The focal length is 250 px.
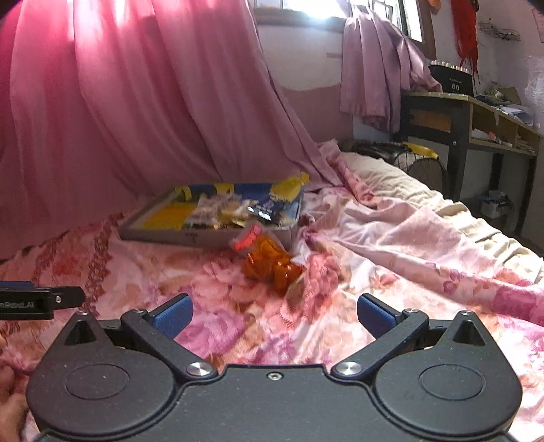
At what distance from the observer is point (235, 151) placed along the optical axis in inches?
29.50

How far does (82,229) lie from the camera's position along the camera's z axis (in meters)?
0.502

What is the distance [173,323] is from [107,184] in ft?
2.433

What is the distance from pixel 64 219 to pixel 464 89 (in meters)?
1.442

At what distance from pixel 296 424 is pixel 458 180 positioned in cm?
90.7

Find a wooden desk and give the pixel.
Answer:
[482, 115]

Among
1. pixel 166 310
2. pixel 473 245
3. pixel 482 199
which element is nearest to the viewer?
pixel 166 310

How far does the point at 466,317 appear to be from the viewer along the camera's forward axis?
0.071 meters

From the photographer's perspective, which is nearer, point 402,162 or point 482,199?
point 402,162

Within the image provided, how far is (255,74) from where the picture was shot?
1.996 feet

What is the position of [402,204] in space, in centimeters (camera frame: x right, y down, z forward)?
(24.4, -5.7, 44.2)

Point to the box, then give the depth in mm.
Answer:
[203, 238], 412 mm

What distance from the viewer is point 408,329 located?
72 mm

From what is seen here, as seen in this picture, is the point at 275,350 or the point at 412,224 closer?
the point at 275,350

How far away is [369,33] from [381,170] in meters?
0.607

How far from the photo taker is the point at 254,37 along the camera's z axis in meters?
0.537

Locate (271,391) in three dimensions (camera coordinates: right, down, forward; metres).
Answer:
(-0.001, 0.035, 0.049)

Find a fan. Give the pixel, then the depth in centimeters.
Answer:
[422, 169], 59.9 centimeters

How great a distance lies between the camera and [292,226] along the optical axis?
389mm

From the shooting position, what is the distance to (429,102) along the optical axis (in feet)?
2.284
